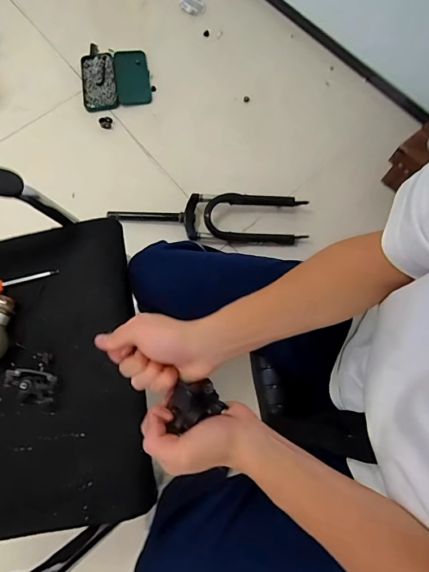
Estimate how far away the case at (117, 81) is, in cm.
139.1
